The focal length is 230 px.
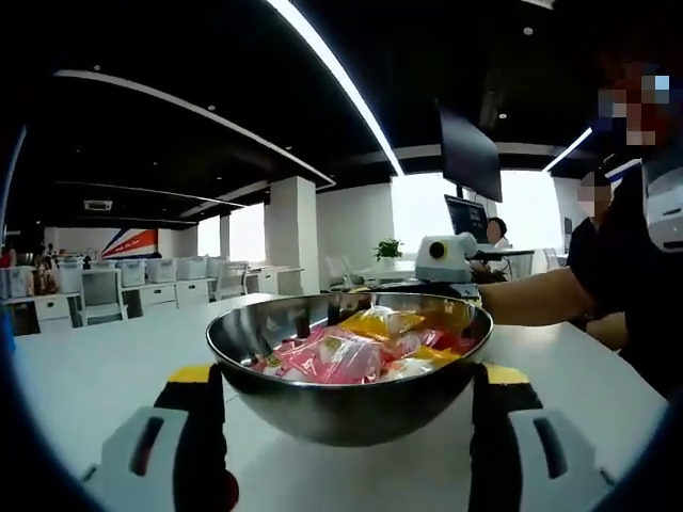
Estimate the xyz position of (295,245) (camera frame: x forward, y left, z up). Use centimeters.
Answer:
(424.4, 103.4, 27.1)

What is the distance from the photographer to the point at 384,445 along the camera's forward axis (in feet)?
0.495

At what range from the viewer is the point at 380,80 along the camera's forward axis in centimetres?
196.6

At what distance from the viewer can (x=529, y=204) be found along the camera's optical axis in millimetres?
3437

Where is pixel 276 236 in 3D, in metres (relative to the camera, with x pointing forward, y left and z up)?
(4.408, 1.463, 0.482)

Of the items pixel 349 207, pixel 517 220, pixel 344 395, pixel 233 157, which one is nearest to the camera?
pixel 344 395

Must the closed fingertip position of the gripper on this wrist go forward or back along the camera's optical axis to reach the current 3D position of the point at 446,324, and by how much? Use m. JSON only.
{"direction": "forward", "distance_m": 0.050}

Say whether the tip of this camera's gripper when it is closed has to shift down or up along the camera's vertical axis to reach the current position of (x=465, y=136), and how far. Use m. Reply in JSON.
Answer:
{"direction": "up", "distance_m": 0.616}

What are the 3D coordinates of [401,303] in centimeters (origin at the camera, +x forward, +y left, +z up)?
(22.1, -5.3, -4.4)

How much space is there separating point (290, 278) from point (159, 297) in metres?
2.594

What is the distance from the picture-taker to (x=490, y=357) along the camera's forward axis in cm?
28.4

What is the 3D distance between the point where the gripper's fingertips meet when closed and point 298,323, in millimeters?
101

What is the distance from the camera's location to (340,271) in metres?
3.338

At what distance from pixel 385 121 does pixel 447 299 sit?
3.377m

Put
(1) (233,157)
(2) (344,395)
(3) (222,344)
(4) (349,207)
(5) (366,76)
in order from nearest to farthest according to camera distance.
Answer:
(2) (344,395), (3) (222,344), (5) (366,76), (1) (233,157), (4) (349,207)

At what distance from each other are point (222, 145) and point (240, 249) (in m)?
2.973

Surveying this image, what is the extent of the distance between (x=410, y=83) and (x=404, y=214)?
2908 millimetres

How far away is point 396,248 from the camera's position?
9.586 feet

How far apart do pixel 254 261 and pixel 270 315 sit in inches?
209.41

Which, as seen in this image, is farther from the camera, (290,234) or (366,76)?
(290,234)

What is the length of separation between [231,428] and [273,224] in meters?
4.613

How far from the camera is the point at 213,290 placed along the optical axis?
216.0 cm

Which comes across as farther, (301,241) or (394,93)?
(301,241)

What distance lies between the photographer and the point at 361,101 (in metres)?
2.015

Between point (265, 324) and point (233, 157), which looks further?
point (233, 157)

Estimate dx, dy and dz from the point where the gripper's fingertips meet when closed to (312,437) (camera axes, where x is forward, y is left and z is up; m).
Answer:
(-0.050, 0.013, -0.027)

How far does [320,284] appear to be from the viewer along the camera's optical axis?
202.47 inches
